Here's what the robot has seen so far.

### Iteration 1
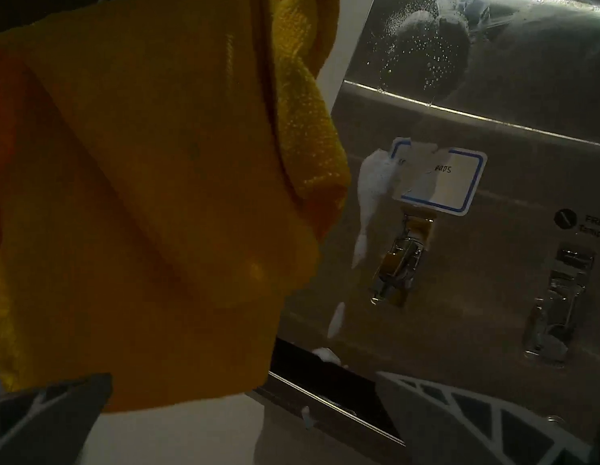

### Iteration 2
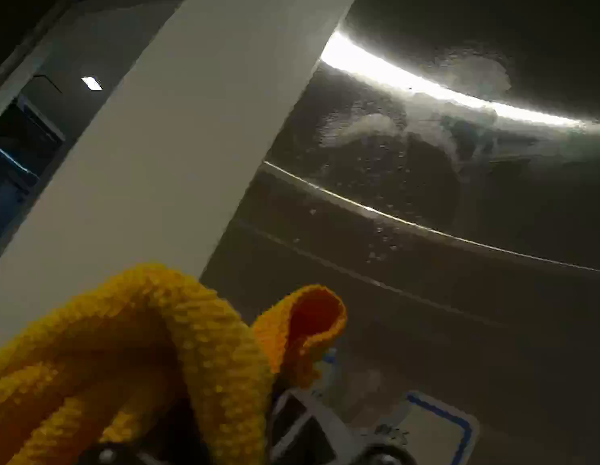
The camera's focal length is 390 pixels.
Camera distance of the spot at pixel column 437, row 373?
~17.2 cm.
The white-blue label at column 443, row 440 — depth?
~15.7 cm.
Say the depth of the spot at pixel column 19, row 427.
~6.4 cm.
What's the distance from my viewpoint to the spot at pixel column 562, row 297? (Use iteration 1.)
~27.9 cm.
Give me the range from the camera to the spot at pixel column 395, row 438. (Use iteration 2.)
~16.1 cm.
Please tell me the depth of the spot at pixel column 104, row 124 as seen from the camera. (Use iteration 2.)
~44.2 cm.
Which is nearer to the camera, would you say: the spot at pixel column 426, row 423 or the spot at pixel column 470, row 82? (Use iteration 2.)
The spot at pixel column 426, row 423.
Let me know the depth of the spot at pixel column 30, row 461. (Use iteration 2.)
~6.1 cm.
